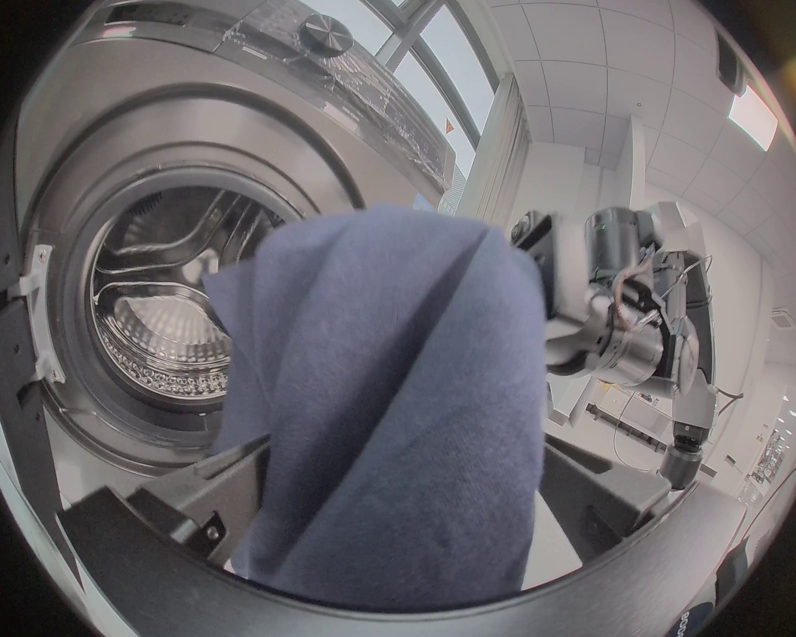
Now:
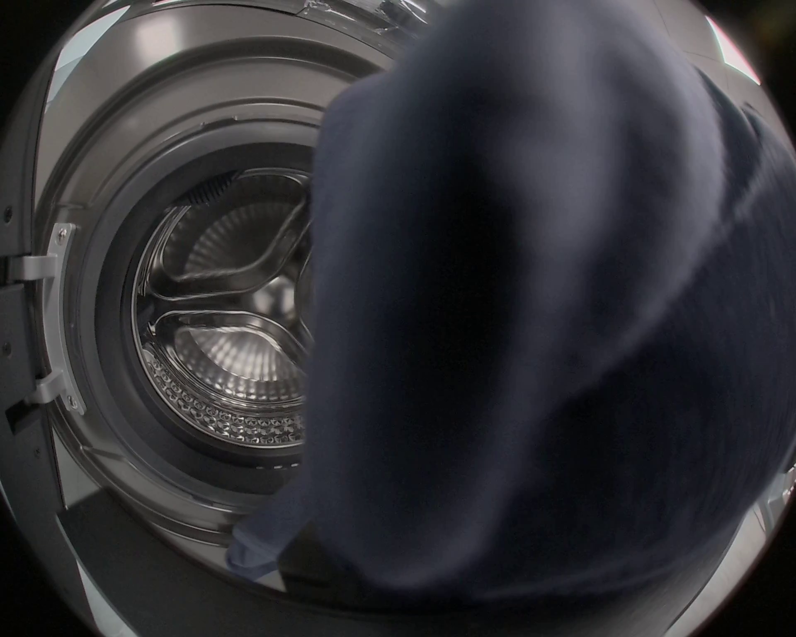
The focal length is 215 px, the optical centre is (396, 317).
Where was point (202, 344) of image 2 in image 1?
[138, 311]
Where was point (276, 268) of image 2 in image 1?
[203, 243]
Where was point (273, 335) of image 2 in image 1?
[200, 304]
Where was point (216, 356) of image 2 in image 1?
[149, 321]
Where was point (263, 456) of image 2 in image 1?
[191, 406]
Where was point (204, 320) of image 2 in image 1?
[139, 290]
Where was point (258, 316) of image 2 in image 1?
[186, 287]
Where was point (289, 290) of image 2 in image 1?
[214, 260]
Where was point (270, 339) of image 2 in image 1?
[197, 306]
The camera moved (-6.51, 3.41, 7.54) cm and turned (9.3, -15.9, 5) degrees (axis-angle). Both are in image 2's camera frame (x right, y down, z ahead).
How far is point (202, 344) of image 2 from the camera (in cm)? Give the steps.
In image 1: (138, 311)
Lens distortion: too large to triangulate
Depth by eye ≈ 31.2 cm
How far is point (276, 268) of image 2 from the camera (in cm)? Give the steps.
In image 1: (203, 243)
Lens distortion: too large to triangulate
Depth by eye ≈ 35.1 cm
